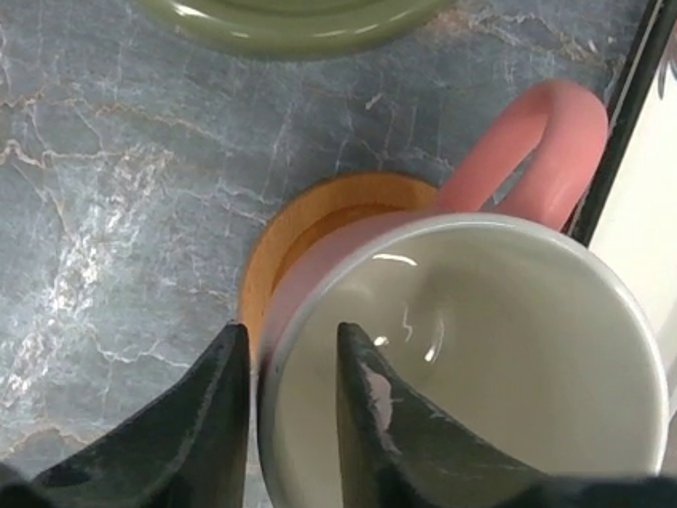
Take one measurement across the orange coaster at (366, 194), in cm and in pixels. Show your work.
True span ≈ 6.8 cm
Opposite edges: (239, 304), (394, 173)
Span in the image = √((394 - 239)² + (304 - 173)²) = 203 px
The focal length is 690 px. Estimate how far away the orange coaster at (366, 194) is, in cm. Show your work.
Depth = focal length · true span / span in the image = 690 · 6.8 / 203 = 23.1 cm
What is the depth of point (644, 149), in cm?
23.7
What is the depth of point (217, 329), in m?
0.237
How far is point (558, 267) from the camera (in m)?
0.142
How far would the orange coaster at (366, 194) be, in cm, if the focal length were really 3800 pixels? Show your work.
Depth = focal length · true span / span in the image = 3800 · 6.8 / 203 = 127.3 cm
